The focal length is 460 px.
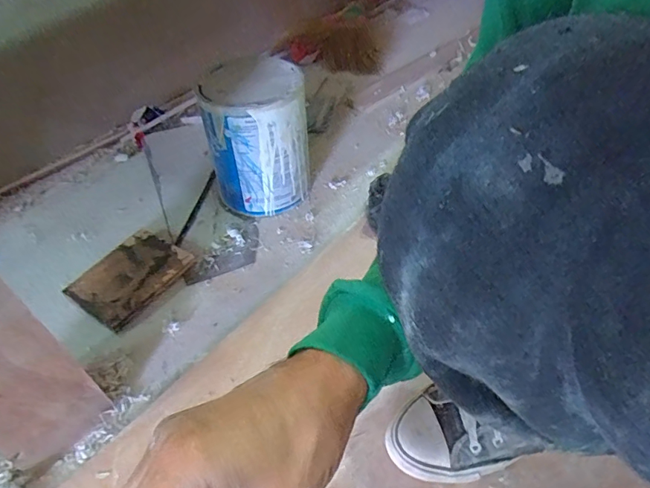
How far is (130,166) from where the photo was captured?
2.985 feet

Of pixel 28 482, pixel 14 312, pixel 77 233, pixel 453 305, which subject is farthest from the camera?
pixel 77 233

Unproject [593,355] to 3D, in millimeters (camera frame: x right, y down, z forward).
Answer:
(77, 32, 131)

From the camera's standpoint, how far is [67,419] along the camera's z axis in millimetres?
500

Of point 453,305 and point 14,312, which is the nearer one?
point 453,305

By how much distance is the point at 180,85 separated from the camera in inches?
41.08

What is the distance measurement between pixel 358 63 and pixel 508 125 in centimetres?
112.4

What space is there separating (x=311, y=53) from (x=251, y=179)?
0.623 metres

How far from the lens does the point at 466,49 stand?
117.1 centimetres

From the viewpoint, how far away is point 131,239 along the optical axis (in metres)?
0.731

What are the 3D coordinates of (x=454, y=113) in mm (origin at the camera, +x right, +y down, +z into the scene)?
(43, -44, 155)

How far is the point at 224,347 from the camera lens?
1.927 feet

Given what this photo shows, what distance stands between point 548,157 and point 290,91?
0.595m

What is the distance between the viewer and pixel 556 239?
0.127m

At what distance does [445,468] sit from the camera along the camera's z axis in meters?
0.459

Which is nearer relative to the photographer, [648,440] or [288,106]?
[648,440]

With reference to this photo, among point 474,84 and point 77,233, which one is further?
point 77,233

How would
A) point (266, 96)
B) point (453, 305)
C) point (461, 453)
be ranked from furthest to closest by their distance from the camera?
point (266, 96), point (461, 453), point (453, 305)

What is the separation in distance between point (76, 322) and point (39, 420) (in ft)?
0.694

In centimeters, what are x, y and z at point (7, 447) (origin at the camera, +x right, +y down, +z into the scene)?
(-31.5, 20.2, 45.5)

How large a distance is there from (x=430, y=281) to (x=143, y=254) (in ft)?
2.069

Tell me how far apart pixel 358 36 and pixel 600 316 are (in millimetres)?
1283

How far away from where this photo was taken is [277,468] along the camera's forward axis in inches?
8.74
